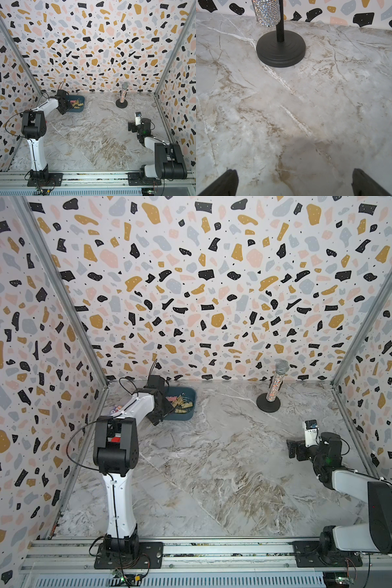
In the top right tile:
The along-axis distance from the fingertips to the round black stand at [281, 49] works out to 21.3 cm.
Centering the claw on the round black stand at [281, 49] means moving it 3.2 cm to the left and 7.5 cm up.
